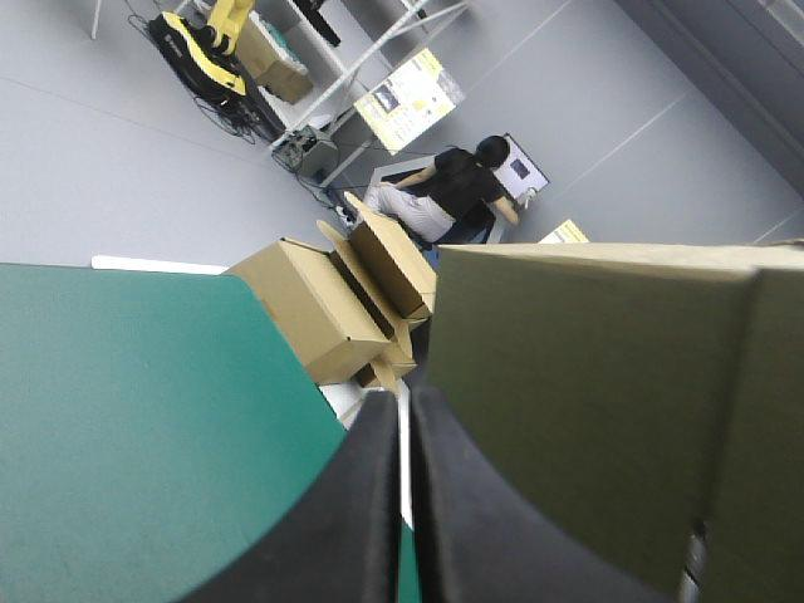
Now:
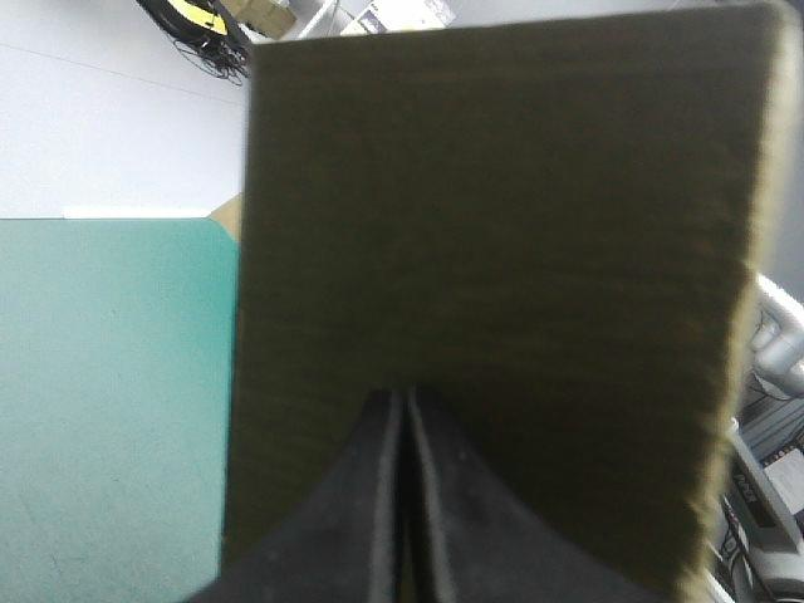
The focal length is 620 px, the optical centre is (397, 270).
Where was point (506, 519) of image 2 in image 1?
on the gripper
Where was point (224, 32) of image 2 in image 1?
[243, 92]
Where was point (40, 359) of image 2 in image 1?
[77, 409]
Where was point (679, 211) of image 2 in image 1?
out of view
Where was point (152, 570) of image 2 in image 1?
out of view
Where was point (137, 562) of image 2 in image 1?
out of view
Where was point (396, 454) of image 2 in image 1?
on the gripper
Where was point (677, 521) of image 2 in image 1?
out of view
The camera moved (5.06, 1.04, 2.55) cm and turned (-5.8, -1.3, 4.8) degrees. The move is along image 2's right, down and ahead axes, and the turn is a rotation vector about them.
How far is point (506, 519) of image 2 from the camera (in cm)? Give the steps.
Match in image 1: it moves with the camera, so can't triangulate
Depth by eye ≈ 7.4 cm
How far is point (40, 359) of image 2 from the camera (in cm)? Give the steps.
Match in image 1: (77, 409)
Lens distortion: small
Corrected for the turn = (77, 409) rotated by (5.8, 1.3, -4.8) degrees = (110, 368)
Disparity in x = 110 - 40 = 70 px
Pixels from centre = 110 - 397 = -287 px
Depth = (focal length · move right - pixels from centre · move ahead) / disparity = (620 · 5.06 - (-287) · 2.55) / 70 = (3137.2 - (-731.85)) / 70 = 3869.05 / 70 = 55.3 cm
